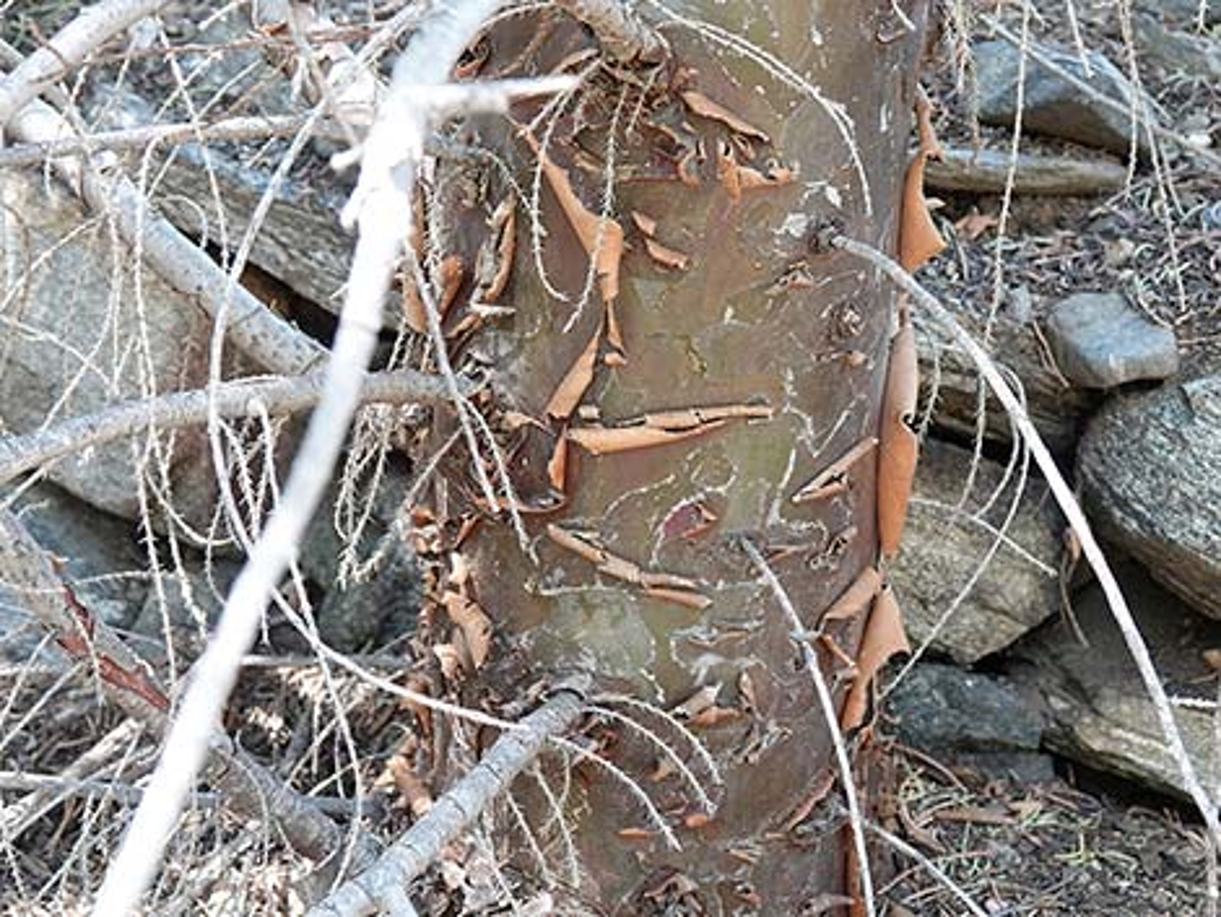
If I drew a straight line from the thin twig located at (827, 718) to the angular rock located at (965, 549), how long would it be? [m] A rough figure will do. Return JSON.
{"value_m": 0.5}
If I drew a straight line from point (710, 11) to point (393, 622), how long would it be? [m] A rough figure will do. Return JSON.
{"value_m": 0.9}
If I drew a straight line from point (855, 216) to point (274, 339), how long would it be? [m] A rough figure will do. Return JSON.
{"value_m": 0.3}
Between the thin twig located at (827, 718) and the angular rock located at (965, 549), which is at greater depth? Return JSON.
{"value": "angular rock"}
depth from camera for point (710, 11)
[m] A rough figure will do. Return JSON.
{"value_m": 1.4}
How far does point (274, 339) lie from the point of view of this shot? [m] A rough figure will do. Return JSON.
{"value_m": 1.6}
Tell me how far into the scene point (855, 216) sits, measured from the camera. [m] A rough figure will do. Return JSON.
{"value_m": 1.5}
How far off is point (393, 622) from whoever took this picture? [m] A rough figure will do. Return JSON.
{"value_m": 2.2}
